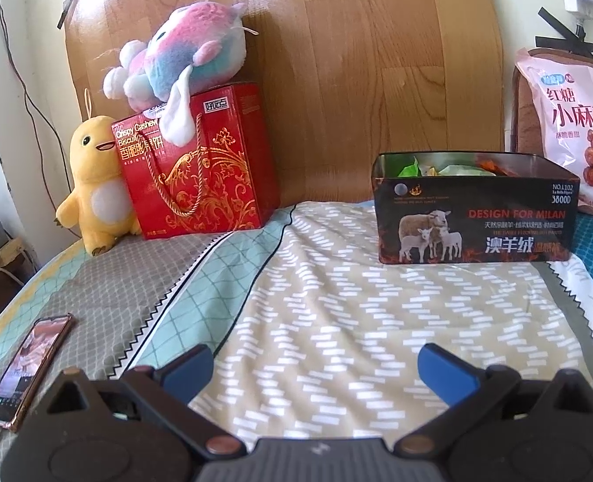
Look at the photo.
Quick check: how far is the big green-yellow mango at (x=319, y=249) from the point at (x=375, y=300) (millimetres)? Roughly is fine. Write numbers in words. No big green-yellow mango in this image
What distance is the tin at (x=475, y=215) from the camera at (millimetres)? Roughly is fine. Write numbers in words. Two hundred fifty-six millimetres
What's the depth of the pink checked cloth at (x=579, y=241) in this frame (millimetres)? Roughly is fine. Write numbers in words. Not in the image
